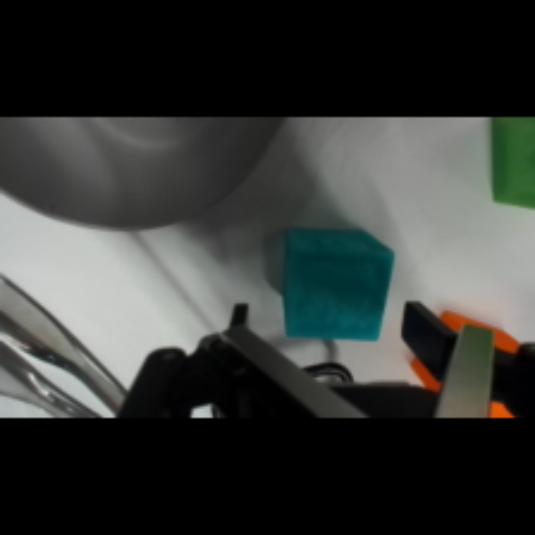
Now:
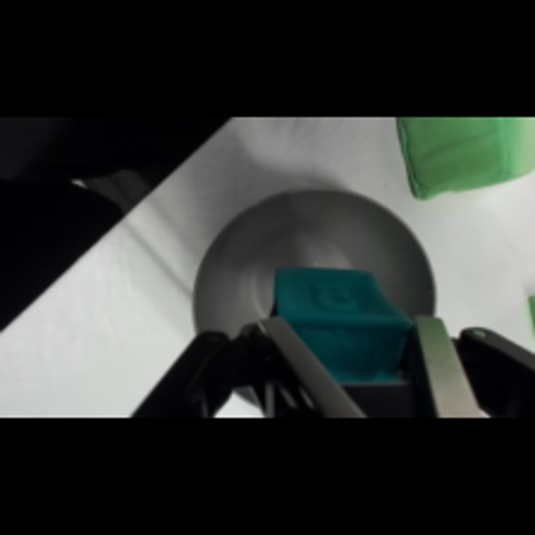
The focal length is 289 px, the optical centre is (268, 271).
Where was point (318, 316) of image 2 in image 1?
moved
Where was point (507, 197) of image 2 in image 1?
out of view
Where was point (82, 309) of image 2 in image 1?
out of view
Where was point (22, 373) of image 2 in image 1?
out of view
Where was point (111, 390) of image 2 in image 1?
out of view
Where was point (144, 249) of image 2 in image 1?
out of view
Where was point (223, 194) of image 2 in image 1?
out of view
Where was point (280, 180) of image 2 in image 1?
out of view
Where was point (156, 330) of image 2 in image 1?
out of view
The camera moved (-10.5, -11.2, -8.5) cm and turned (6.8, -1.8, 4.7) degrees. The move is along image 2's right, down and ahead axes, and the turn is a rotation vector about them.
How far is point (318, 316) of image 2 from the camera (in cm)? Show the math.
Same point in image 1: it moved, so can't triangulate
Estimated depth ≈ 11.6 cm
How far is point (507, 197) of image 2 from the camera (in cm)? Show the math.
Same point in image 1: out of view, so can't triangulate
Estimated depth ≈ 24.9 cm
